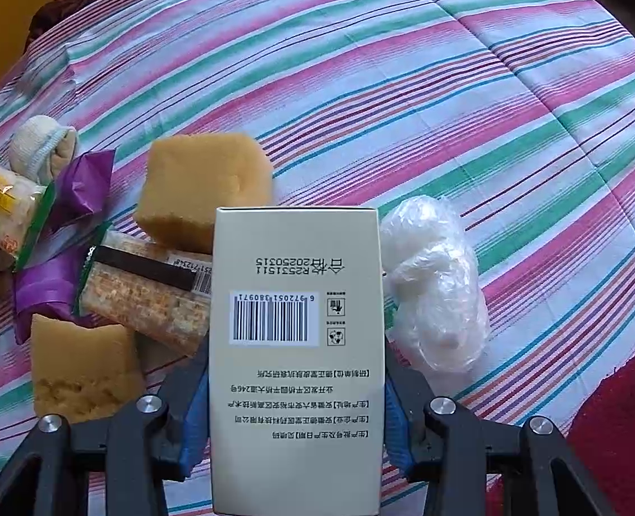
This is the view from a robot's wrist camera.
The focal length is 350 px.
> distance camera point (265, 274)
0.102 m
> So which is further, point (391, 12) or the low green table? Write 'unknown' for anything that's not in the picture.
unknown
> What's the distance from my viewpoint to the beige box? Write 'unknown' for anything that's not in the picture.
0.096 m
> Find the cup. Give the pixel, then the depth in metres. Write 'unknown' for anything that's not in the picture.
unknown
